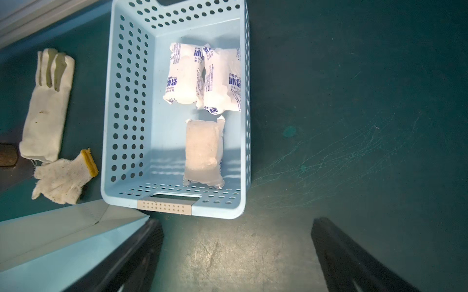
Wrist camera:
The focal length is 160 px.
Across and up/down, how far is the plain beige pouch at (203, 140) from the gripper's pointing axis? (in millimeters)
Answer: 46 mm left / 23 mm down
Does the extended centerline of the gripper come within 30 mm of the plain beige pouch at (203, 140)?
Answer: no
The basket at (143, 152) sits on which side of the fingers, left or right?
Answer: left
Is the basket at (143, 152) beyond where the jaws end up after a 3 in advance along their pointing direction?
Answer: yes
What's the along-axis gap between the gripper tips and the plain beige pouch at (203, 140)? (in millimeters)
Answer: approx. 154 mm
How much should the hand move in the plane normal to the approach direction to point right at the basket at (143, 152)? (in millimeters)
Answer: 167 mm left / 68 mm down
